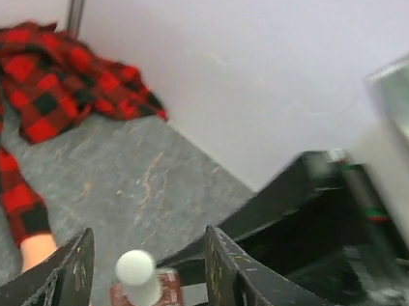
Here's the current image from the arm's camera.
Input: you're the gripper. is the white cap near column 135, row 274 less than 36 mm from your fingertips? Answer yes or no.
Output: yes
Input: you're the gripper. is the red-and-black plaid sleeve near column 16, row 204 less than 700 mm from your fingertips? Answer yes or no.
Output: yes
